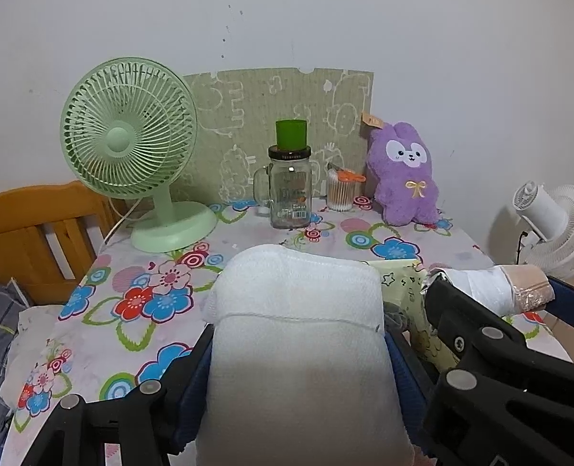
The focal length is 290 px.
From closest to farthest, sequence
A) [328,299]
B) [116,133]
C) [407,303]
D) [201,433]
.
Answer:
[201,433] < [328,299] < [407,303] < [116,133]

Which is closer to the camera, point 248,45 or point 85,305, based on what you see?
point 85,305

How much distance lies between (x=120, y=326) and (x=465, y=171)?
31.61 inches

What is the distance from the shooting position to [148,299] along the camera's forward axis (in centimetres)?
37.1

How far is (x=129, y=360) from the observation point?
0.922ft

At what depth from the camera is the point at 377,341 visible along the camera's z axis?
0.315 feet

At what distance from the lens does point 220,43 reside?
0.479 meters

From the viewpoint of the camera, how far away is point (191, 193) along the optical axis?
62.9cm

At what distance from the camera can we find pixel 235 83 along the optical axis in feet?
1.722

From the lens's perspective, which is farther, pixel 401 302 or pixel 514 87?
pixel 514 87

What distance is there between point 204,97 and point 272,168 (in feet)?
0.734

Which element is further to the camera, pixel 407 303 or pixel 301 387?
pixel 407 303

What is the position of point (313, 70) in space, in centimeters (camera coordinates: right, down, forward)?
(4.8, -32.6, 52.3)

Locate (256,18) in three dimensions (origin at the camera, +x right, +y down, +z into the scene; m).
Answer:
(-0.065, -0.420, 0.458)

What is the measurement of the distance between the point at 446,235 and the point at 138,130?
0.539 m

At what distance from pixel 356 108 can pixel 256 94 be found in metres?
0.208

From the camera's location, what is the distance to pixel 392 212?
52.5cm

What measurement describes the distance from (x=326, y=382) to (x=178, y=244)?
1.472ft

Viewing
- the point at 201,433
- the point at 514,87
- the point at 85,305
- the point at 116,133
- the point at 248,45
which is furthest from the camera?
the point at 514,87

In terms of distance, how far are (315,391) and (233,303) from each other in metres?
0.042

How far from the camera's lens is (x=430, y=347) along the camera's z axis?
21.9cm

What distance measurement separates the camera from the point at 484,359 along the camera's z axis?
59 millimetres

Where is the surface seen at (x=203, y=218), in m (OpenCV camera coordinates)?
(-0.157, -0.029, 0.539)
